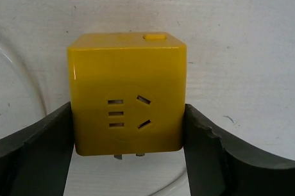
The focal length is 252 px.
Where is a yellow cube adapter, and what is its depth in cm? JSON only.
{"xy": [126, 96], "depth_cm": 12.3}
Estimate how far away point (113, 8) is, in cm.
16.9
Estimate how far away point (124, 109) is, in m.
0.125
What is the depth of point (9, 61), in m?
0.171
